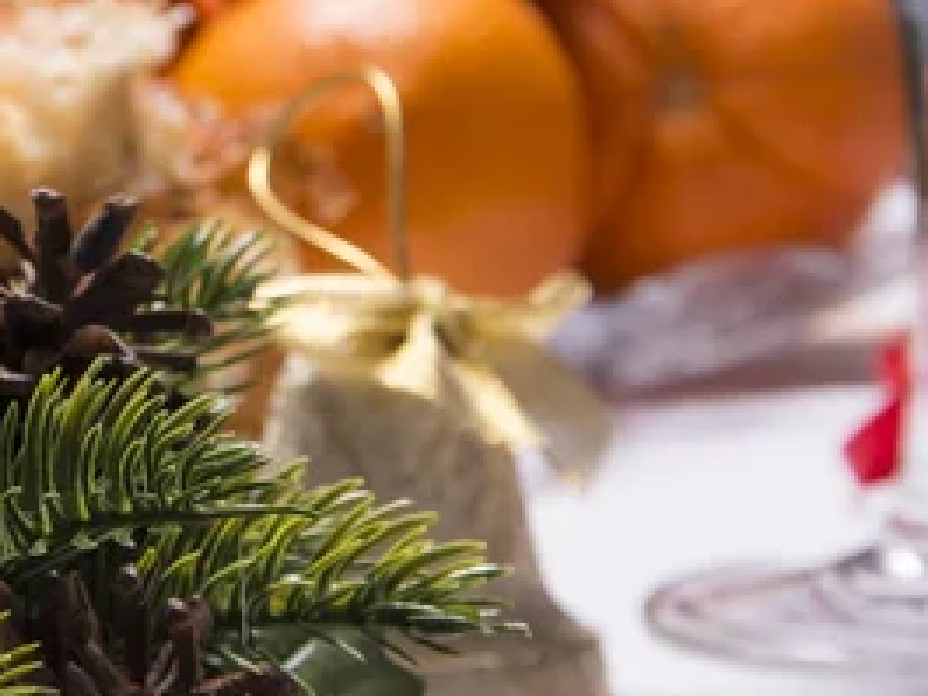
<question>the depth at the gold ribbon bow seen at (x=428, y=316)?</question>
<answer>Approximately 525 mm</answer>
